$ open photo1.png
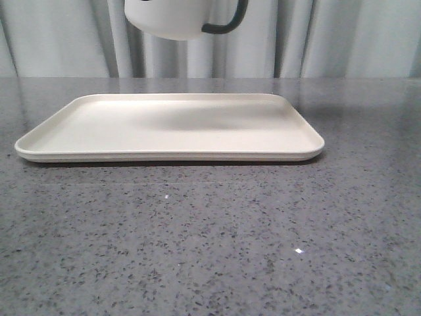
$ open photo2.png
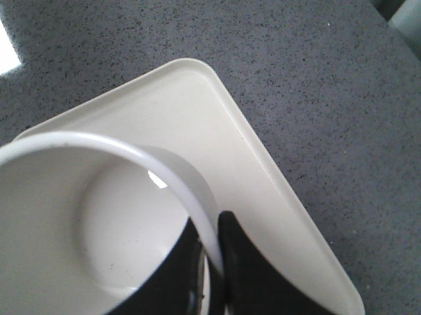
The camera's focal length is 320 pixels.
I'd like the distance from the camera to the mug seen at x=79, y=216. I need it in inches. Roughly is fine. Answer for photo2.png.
7 inches.

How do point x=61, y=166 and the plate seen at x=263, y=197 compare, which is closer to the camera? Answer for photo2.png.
Point x=61, y=166.

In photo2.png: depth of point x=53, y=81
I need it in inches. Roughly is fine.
13 inches.

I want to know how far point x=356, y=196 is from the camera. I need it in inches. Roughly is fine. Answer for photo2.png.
12 inches.

